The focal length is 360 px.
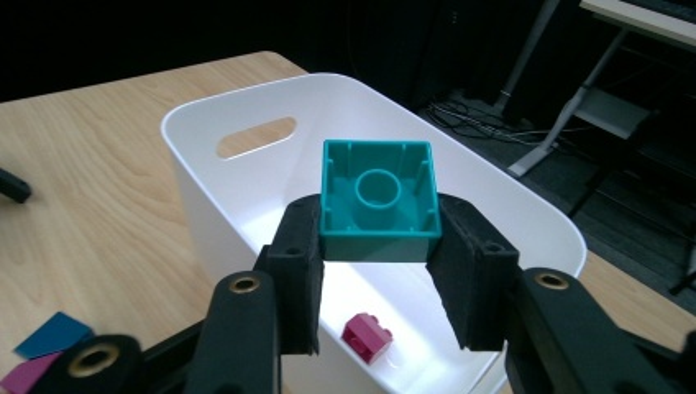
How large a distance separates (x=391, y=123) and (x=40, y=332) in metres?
0.301

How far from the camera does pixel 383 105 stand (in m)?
0.314

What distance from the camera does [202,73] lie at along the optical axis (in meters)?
0.580

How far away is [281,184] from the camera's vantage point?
1.239 feet

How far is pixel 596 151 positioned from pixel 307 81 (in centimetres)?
209.4

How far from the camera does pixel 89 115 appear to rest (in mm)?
455

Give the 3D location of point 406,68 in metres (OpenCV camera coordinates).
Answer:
(0.267, -0.583, 1.593)

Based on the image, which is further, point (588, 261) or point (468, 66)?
point (468, 66)

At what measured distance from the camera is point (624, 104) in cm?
162.4

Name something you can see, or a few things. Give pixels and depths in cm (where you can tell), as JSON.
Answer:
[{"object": "magenta brick", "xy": [368, 335], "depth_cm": 27.1}, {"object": "bin", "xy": [206, 132], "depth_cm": 27.5}, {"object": "teal brick", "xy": [378, 202]}]

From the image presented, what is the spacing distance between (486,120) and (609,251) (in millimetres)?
942

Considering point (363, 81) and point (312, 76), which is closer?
point (312, 76)

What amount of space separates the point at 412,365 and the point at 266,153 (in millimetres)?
227

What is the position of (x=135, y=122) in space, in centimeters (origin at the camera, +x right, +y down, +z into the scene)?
(-27.6, -9.9, 46.2)

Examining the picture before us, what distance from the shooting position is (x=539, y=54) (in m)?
1.832

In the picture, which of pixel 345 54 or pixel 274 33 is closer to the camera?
pixel 274 33

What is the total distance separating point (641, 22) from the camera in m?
1.184

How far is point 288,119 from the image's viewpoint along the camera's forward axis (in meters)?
0.528
